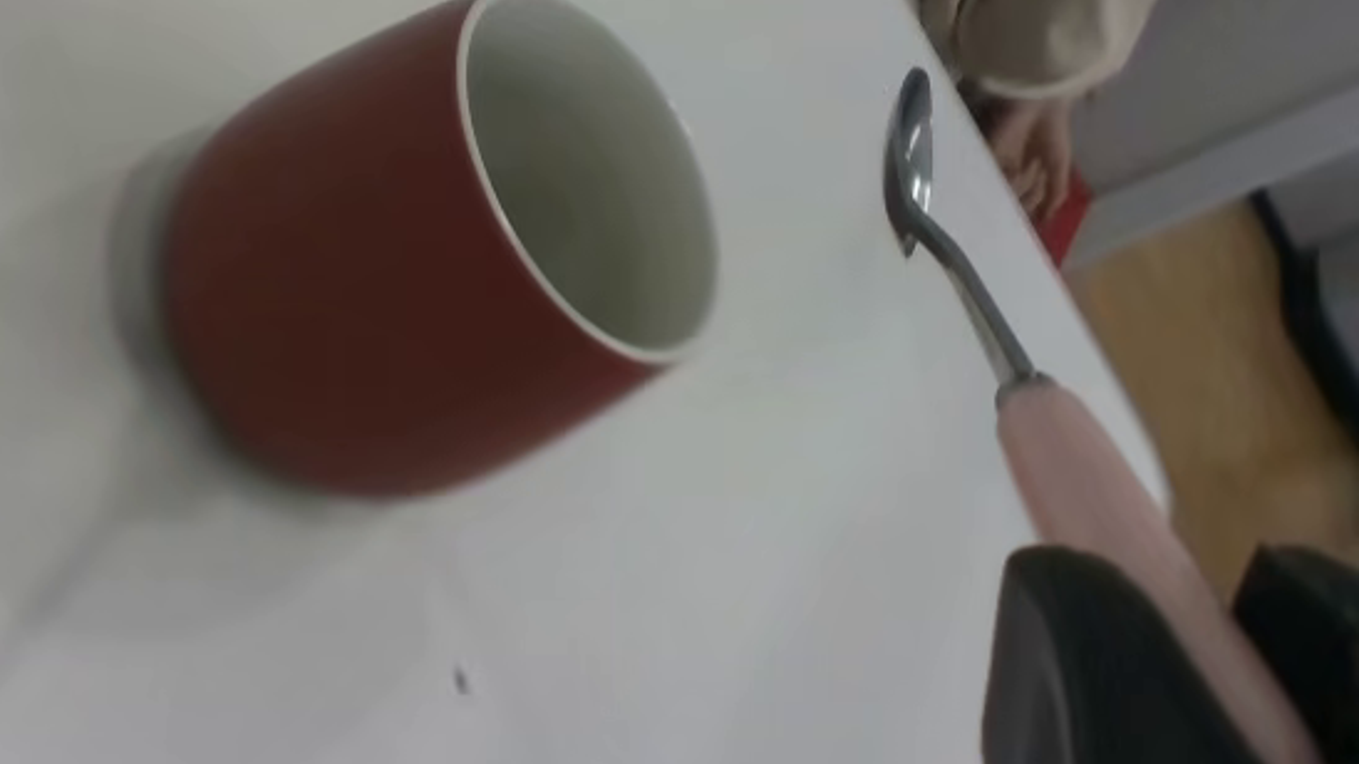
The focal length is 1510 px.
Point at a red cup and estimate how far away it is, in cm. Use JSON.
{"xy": [393, 286], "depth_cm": 27.0}
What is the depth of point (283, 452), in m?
0.30
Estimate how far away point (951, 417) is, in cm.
61.5
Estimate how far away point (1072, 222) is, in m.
1.49
